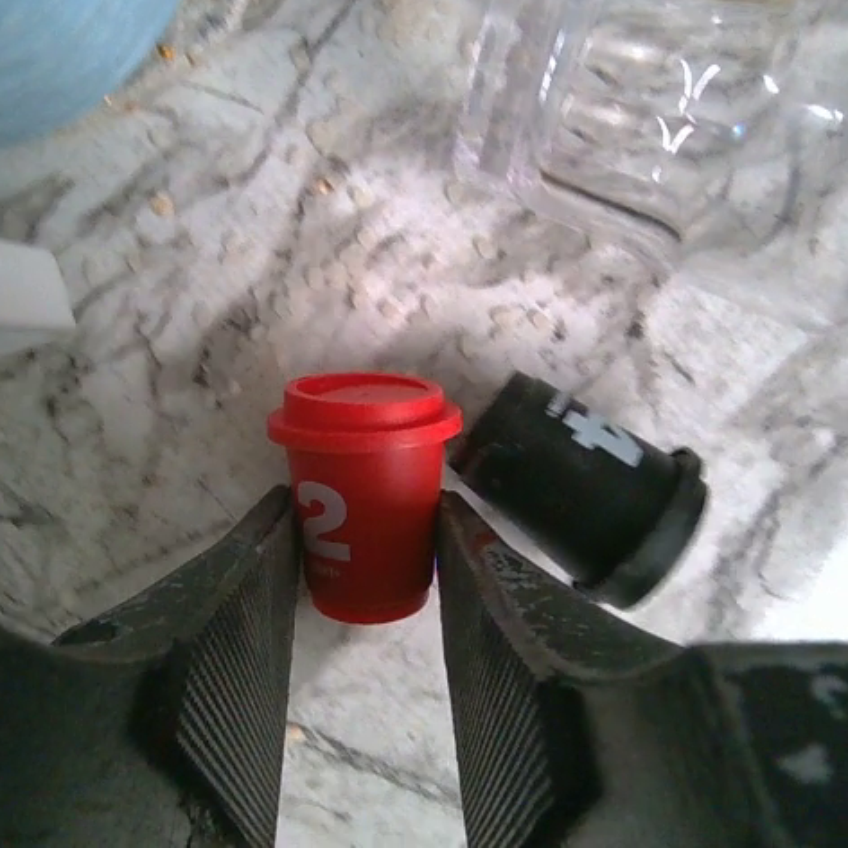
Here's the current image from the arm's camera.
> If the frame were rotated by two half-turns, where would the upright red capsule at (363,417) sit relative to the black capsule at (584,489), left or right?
left
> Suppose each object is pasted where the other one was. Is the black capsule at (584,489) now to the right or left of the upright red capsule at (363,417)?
left
